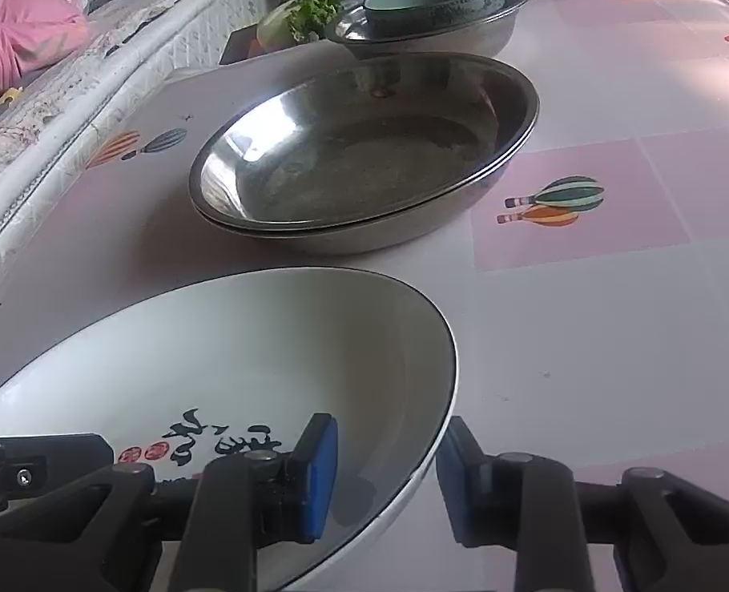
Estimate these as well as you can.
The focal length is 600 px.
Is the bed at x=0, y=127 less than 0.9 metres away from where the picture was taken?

yep

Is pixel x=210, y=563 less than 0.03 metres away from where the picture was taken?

nope

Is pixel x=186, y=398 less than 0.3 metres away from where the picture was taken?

yep

